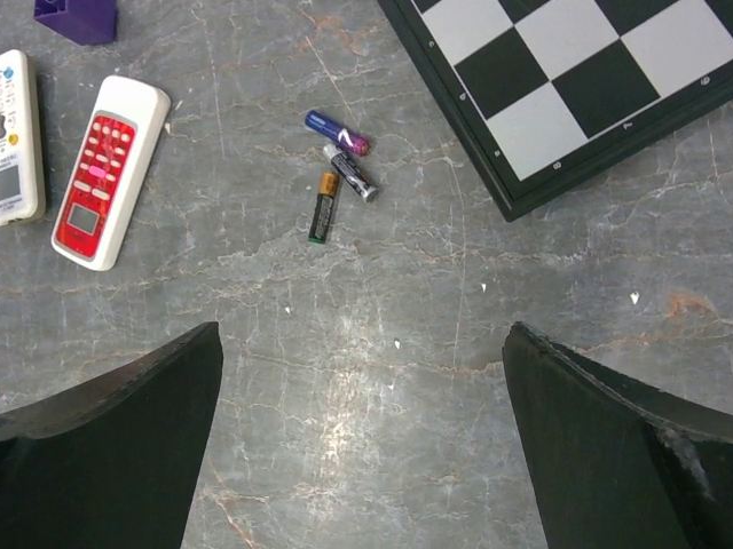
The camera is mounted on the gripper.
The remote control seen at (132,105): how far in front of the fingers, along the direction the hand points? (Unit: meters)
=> 0.220
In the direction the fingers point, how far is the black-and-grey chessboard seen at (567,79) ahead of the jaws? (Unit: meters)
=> 0.142
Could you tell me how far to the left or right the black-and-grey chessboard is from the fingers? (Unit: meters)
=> right by 0.098
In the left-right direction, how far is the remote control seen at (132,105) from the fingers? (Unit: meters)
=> left by 0.158
